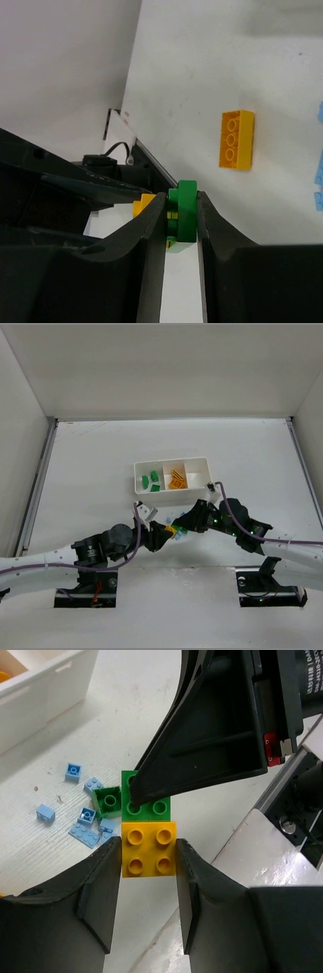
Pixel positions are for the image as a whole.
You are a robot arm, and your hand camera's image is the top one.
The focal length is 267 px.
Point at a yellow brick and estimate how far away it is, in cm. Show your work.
Pixel: (237, 139)
Endpoints: (235, 168), (238, 110)
Apparent span = √((238 - 235)² + (168 - 110)²) = 58 px
Physical span ≈ 6.3 cm
Depth = focal length × physical span / apparent span = 267 × 6.3 / 58 = 29.0 cm
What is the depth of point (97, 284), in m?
0.050
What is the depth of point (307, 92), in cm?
23.9
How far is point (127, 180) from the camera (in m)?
0.450
